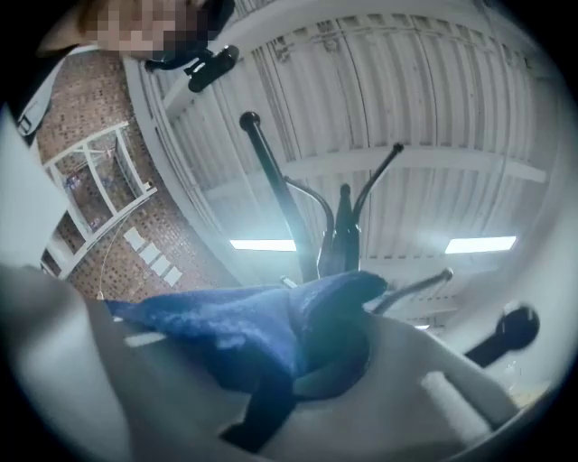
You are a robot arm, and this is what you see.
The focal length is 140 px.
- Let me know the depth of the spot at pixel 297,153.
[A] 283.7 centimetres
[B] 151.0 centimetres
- B
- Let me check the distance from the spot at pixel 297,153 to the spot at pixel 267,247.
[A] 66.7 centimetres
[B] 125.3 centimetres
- B
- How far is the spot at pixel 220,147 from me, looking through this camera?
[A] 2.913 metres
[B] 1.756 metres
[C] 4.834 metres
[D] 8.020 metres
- B
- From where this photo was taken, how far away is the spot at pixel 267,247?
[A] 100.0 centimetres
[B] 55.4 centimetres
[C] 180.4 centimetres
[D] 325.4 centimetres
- C
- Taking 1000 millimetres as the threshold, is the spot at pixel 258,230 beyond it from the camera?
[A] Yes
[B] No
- A
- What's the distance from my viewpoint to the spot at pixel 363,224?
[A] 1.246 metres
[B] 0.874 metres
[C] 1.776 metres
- C
